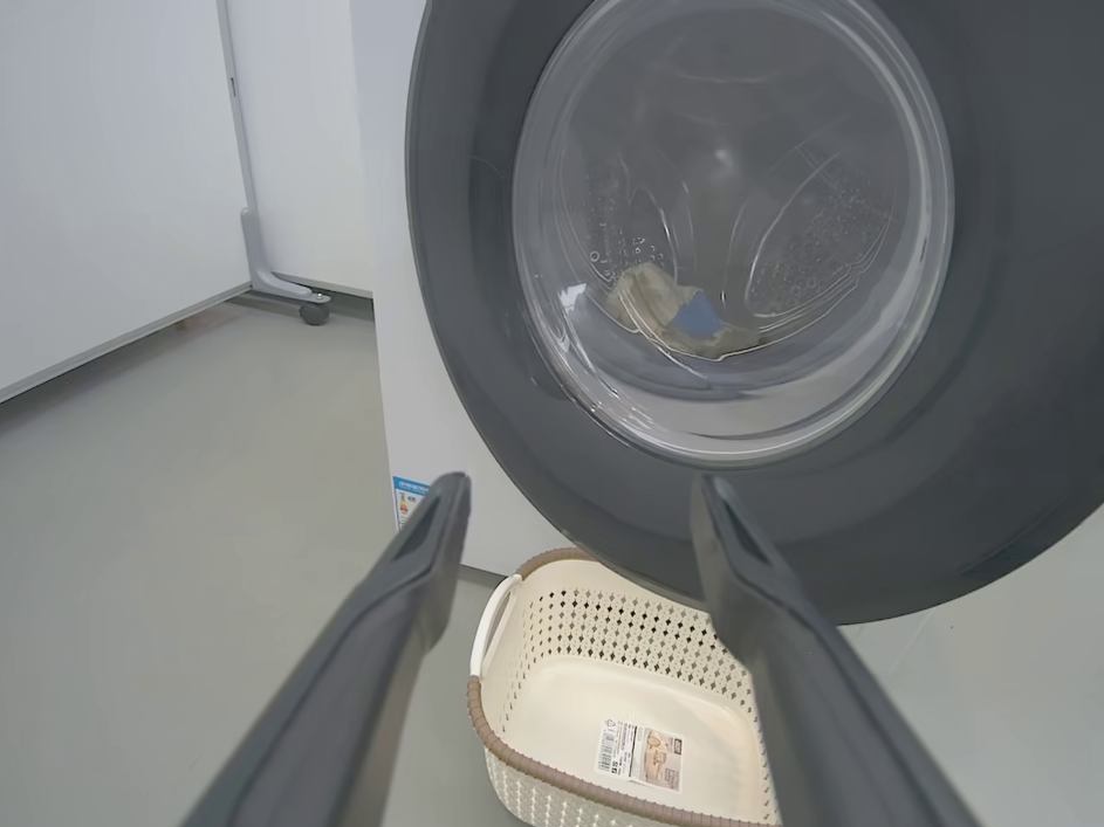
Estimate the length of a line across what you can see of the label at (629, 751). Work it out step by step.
Actual size ≈ 7.7 cm
Edges: (600, 744), (681, 764)
Size in the image = √((681 - 600)² + (764 - 744)²) = 83 px
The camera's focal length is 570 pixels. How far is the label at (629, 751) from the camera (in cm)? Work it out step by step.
Distance from the camera = focal length × actual size / size in the image = 570 × 7.7 / 83 = 52.9 cm
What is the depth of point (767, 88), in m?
0.402
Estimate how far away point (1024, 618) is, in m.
0.727
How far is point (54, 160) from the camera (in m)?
0.873
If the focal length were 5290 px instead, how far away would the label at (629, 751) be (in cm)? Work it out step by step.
Distance from the camera = focal length × actual size / size in the image = 5290 × 7.7 / 83 = 490.8 cm
